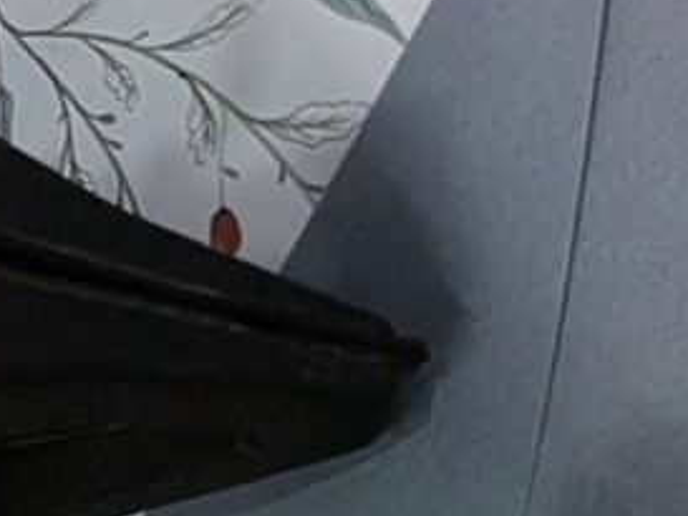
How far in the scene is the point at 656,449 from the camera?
3.50 inches

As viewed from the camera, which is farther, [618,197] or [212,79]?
[212,79]

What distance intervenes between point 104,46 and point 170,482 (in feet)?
0.295

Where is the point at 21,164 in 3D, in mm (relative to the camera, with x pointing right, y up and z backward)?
(-31, 9, -79)

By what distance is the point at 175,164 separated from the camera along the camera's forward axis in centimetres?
13.5

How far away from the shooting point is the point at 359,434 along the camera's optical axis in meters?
0.095

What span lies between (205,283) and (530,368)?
40mm

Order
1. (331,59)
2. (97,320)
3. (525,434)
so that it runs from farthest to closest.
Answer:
(331,59), (525,434), (97,320)

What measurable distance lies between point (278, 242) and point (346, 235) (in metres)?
0.011

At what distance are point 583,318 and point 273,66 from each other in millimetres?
62

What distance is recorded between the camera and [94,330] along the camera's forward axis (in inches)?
2.89

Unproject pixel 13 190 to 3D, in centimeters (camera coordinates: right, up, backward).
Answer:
(-3.1, 0.6, -7.7)

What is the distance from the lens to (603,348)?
0.095m

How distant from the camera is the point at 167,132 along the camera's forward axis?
13.8cm

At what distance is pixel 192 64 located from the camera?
139 mm

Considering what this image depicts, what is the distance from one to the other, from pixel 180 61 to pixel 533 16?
6.1 centimetres

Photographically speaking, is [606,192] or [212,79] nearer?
[606,192]

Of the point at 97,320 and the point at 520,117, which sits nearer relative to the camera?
the point at 97,320

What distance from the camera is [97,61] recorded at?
0.152 metres

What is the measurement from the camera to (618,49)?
0.102 meters

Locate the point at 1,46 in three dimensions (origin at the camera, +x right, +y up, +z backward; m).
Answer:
(-0.073, 0.045, -0.170)

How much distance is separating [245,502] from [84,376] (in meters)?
0.049

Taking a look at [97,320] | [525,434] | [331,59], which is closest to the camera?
[97,320]
